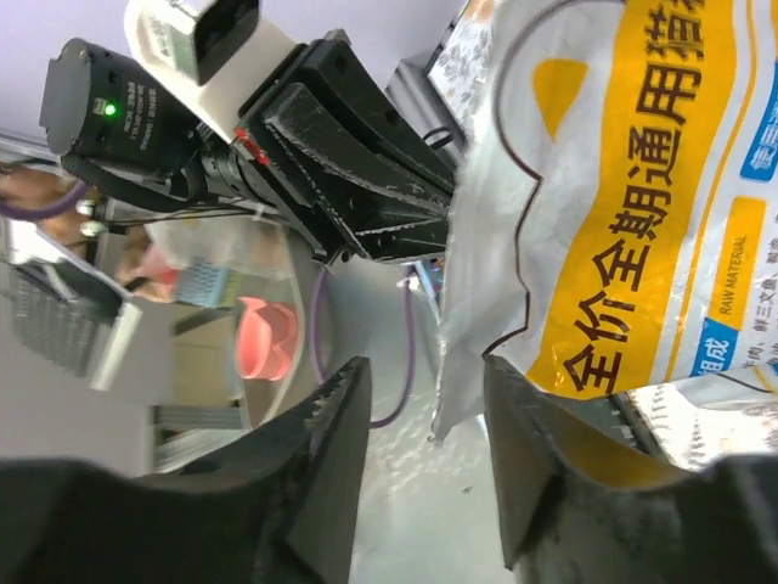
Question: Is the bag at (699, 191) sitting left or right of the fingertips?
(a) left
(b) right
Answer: b

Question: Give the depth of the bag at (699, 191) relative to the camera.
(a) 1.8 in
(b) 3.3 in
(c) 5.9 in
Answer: c

